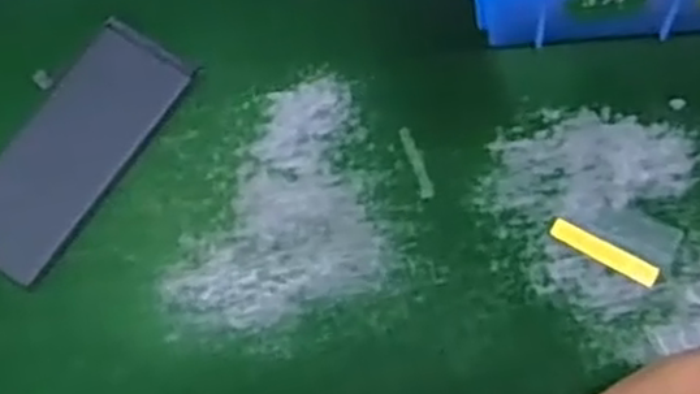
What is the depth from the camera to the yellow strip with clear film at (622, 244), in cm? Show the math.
Edges: (560, 216), (669, 268)
Actual span across the line of sight ≈ 4.2 cm
Span in pixels = √((669 - 560)² + (268 - 216)²) = 121 px
Focal length ≈ 970 px
Distance from the camera = focal length · actual span / span in pixels = 970 · 4.2 / 121 = 33.7 cm
